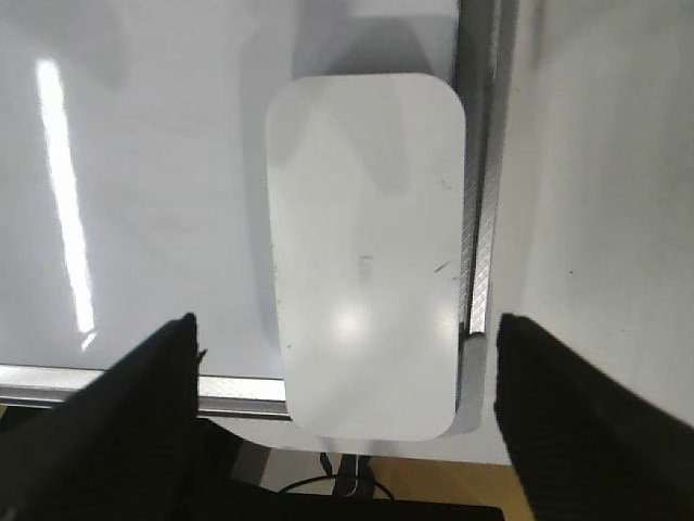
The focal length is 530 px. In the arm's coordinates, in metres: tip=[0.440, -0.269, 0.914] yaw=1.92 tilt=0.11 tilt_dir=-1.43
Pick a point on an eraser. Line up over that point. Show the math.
Eraser: pixel (367, 256)
Going straight down, the gripper lands at: (360, 250)
Error right in the image ≈ 0.002 m
Error up in the image ≈ -0.003 m
Image right, in the arm's axes = (cos(yaw), sin(yaw)) = (cos(1.92), sin(1.92)) = (-0.342, 0.940)
Image up, in the arm's axes = (-sin(yaw), cos(yaw)) = (-0.940, -0.342)
Move = error right × image right + error up × image up = 0.002 × (-0.342, 0.940) + (-0.003) × (-0.940, -0.342) = (0.002, 0.003) m
Goal = tip + move = (0.440, -0.269) + (0.002, 0.003) = (0.442, -0.266) m
Length of the move = √(0.002² + 0.003²) = 0.004 m
Lined up to begin with (within 0.02 m)? 0.004 < 0.02, so yes
